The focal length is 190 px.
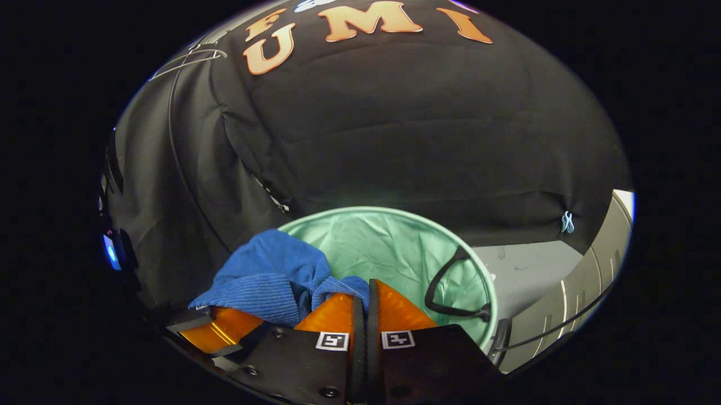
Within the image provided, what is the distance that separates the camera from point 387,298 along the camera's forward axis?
0.361ft

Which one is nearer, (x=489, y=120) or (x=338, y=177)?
(x=489, y=120)

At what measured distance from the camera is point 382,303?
0.104 meters

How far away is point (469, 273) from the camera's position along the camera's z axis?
0.660 feet

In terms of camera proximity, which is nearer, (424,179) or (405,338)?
(405,338)

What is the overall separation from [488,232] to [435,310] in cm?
69.9

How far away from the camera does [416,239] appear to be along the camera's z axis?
0.326m

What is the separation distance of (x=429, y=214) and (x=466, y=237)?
9.71 inches

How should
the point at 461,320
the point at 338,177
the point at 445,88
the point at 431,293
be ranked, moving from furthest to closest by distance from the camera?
the point at 338,177, the point at 445,88, the point at 431,293, the point at 461,320

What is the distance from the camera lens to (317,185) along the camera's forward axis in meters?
0.787

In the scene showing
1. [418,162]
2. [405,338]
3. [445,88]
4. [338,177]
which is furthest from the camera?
[338,177]

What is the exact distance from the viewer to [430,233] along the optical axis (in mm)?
292

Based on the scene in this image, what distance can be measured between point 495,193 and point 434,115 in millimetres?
432

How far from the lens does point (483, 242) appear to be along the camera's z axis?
72.6 centimetres

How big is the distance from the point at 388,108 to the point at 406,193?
14.65 inches

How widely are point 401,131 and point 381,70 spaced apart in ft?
0.876

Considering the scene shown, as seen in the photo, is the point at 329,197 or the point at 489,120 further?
the point at 329,197

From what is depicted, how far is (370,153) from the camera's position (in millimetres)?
641

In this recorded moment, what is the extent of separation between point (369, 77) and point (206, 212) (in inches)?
37.29

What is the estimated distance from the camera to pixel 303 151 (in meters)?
0.695

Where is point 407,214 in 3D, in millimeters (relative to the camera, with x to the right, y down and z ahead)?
(79, 16, 309)

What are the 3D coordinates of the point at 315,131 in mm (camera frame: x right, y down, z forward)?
(-180, -330, 631)

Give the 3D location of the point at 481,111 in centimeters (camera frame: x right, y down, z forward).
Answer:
(40.4, -36.8, 43.3)
